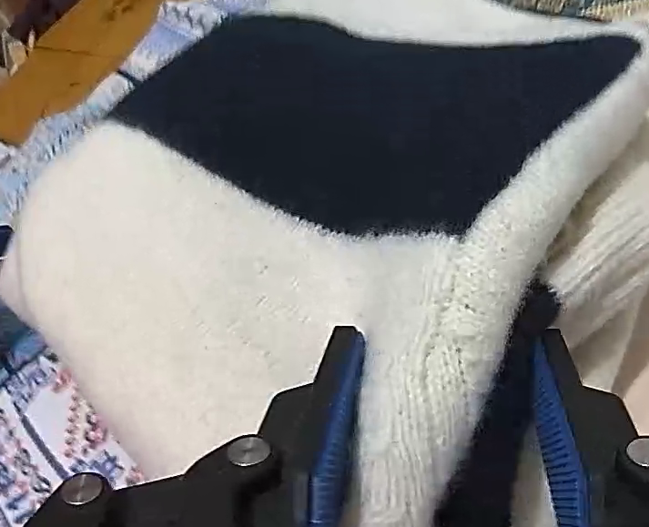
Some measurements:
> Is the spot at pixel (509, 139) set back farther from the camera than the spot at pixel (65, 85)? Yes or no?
No
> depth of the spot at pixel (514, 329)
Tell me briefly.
Depth: 107 millimetres.
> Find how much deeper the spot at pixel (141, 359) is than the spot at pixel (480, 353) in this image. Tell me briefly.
It's 39 millimetres deeper.
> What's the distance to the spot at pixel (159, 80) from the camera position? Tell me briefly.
Maybe 221 millimetres.
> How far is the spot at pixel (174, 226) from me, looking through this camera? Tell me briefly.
It's 159 millimetres away.
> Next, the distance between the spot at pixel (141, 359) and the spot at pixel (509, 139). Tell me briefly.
Just about 107 millimetres.
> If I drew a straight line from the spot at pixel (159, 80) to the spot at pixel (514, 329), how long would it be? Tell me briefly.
180 millimetres
